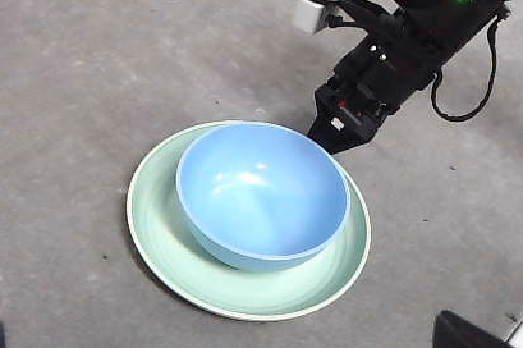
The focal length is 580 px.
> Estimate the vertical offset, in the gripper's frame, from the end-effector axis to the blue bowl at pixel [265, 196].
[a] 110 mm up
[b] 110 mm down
b
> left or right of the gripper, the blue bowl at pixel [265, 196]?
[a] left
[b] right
b
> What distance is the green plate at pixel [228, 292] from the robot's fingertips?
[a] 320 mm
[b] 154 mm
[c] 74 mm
a
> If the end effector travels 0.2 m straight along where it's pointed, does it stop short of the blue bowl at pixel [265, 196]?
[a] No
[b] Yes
b
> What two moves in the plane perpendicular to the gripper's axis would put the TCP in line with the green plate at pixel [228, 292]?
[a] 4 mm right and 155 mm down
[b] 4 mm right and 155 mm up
a
